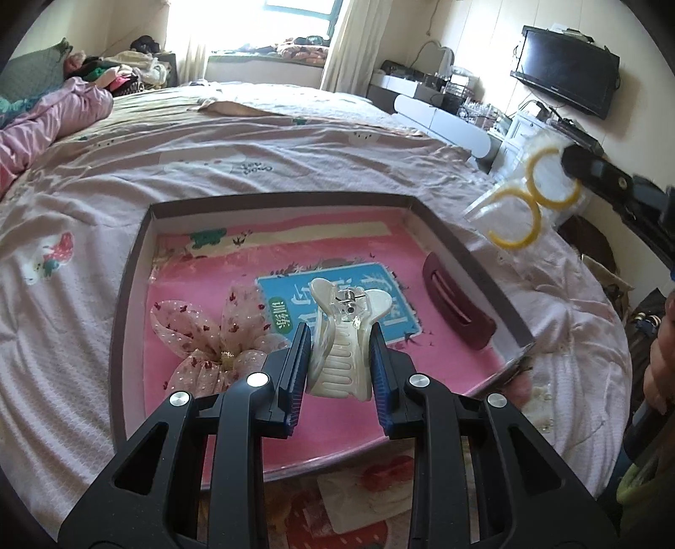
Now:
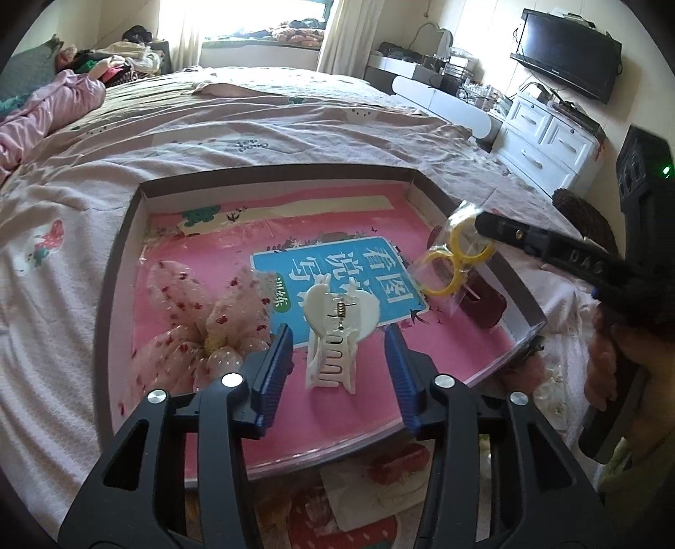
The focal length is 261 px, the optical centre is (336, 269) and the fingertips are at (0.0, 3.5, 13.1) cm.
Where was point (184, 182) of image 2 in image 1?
[193, 205]
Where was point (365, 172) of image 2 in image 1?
[365, 199]
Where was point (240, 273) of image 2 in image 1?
[245, 296]
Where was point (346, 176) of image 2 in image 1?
[346, 203]
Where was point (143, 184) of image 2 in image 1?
[154, 205]
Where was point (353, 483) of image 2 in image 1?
[347, 490]
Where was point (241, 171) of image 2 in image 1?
[248, 197]
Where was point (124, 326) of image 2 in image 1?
[135, 341]
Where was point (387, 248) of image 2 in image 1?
[383, 273]
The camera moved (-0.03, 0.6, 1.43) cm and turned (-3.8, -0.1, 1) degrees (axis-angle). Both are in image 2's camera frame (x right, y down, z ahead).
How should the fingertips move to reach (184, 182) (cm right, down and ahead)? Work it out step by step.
Match in image 1: (193, 205)
Lens distortion: too large to triangulate
Estimated depth: about 19.3 cm
Right of the camera: about -13.5 cm
Down from the camera: about -7.7 cm
Offset = (right, down, depth) - fingertips = (-13.5, -7.7, 19.3) - (0.0, 3.5, 13.1) = (-13.5, -11.2, 6.2) cm
Between the fingers? no
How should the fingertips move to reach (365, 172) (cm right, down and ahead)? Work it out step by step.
Match in image 1: (365, 199)
Lens distortion: small
Without the rotation = (365, 199) rotated by (3.8, 0.1, -1) degrees = (365, 180)
Disparity in y = 180 - 172 = 8 px, too small to triangulate
Estimated depth: about 26.7 cm
Right of the camera: about 3.1 cm
Down from the camera: about -10.4 cm
Offset = (right, down, depth) - fingertips = (3.1, -10.4, 26.7) - (0.0, 3.5, 13.1) = (3.1, -13.9, 13.6) cm
Between the fingers? no
